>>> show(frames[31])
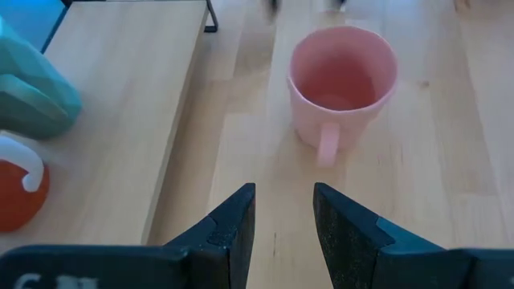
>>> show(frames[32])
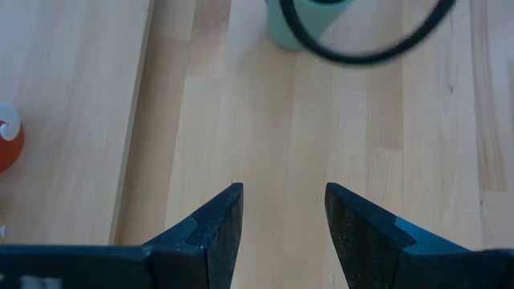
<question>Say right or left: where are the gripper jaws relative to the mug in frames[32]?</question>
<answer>Right</answer>
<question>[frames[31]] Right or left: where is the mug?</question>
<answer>Right</answer>
